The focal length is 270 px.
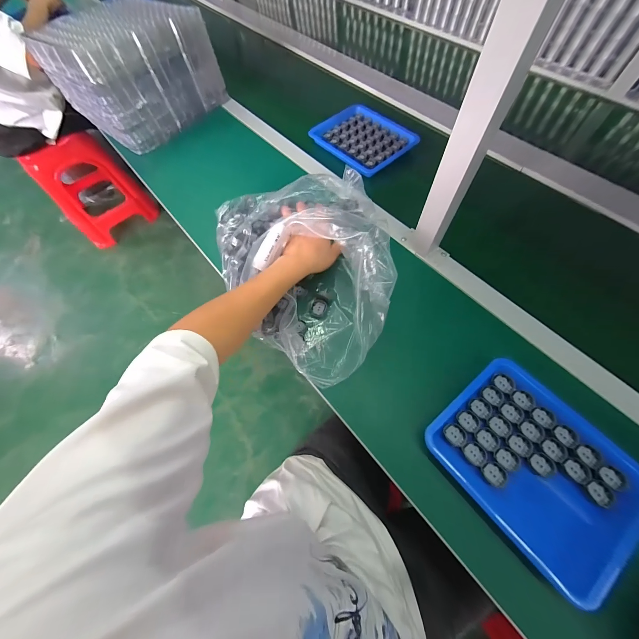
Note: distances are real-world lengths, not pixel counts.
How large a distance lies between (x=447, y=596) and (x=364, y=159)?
0.812m

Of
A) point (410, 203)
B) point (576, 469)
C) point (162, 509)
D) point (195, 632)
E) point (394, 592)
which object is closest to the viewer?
point (195, 632)

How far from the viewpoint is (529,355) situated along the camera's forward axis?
1.331ft

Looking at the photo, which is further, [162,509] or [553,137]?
[553,137]

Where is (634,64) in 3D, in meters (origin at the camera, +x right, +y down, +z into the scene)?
(0.712, -0.576, 0.608)

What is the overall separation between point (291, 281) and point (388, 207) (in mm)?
308

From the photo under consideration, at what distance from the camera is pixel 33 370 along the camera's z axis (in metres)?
1.120

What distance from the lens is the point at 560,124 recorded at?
0.789 metres

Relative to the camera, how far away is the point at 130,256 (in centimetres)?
137.5

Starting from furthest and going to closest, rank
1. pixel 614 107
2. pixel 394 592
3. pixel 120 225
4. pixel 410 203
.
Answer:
pixel 120 225 → pixel 614 107 → pixel 410 203 → pixel 394 592

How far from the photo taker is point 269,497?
42.8 centimetres

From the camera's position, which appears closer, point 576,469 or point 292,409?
point 576,469

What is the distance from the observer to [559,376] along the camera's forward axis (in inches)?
15.50

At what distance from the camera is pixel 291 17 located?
1.165m

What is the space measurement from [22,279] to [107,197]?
0.591 metres

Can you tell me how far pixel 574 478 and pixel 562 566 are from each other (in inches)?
3.70

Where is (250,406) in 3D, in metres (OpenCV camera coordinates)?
(-0.277, 0.350, 1.084)

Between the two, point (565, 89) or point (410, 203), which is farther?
point (565, 89)

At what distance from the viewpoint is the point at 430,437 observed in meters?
0.351

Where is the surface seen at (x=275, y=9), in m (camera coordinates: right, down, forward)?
(-0.199, -1.390, 1.205)

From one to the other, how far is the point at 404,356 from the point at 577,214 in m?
0.484

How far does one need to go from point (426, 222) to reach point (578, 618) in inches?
20.30

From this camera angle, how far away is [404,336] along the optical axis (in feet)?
1.742
